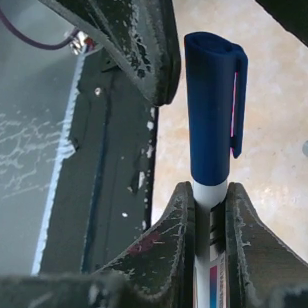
Is it pixel (x=141, y=145) or pixel (x=34, y=151) that's farther from the camera? pixel (x=34, y=151)
Is it pixel (x=215, y=14) or pixel (x=17, y=152) that's farther from the camera? pixel (x=17, y=152)
Is it pixel (x=62, y=238) or pixel (x=290, y=146) that's farther from the camera? pixel (x=62, y=238)
